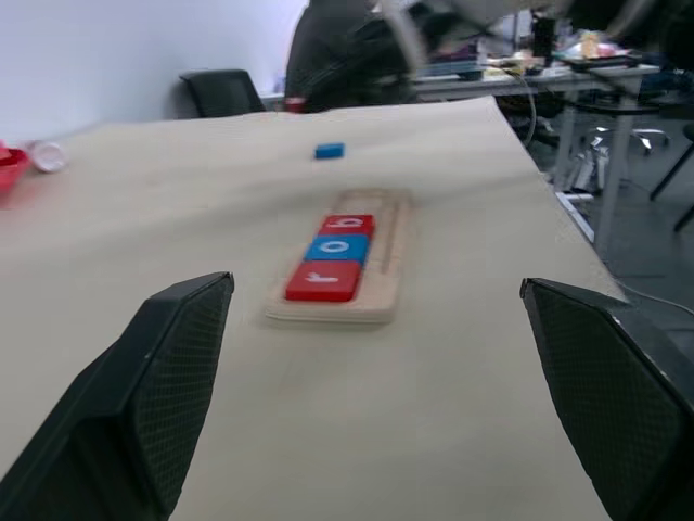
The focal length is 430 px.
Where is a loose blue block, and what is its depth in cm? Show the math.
Position in the image: (330, 149)
Endpoints: (313, 152), (344, 149)
Size in pixels = sqrt((344 - 313)^2 + (152 - 149)^2) = 31 px
True size: about 3.0 cm
Depth = focal length * true size / size in pixels = 430 * 3.0 / 31 = 41.6 cm
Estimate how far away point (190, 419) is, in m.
0.072
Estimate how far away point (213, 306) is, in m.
0.085
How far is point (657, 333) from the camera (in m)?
0.065
